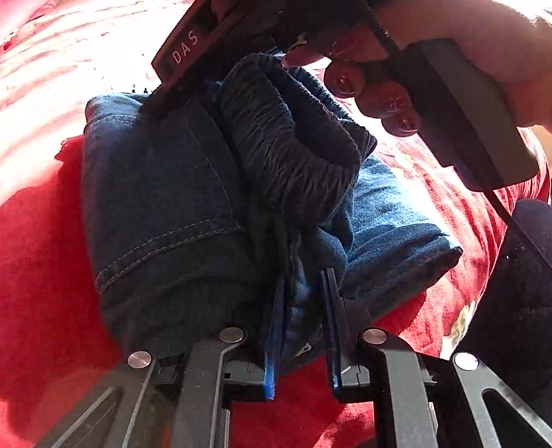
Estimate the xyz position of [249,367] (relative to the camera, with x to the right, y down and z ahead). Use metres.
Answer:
(-0.008, 0.038, 0.072)

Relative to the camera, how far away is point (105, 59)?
0.254 m

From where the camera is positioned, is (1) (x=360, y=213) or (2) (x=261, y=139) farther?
(1) (x=360, y=213)

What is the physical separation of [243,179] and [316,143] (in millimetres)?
34

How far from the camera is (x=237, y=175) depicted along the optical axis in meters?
0.123

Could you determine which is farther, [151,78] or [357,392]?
[151,78]

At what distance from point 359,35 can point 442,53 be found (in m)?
0.034

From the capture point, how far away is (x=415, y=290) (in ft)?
0.453

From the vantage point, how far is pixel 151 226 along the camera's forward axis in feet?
0.372

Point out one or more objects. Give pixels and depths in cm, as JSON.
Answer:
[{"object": "blue denim pants", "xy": [166, 209], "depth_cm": 11.7}]

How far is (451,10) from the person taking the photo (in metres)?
0.071

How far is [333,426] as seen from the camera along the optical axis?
12.6 centimetres

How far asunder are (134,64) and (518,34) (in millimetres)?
314

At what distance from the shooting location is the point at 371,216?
15.0cm

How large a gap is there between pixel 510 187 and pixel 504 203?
0.033m

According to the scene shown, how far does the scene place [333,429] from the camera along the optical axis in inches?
4.94

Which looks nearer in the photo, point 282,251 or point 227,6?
point 227,6

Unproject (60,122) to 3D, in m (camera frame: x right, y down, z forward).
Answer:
(-0.178, -0.078, 0.186)
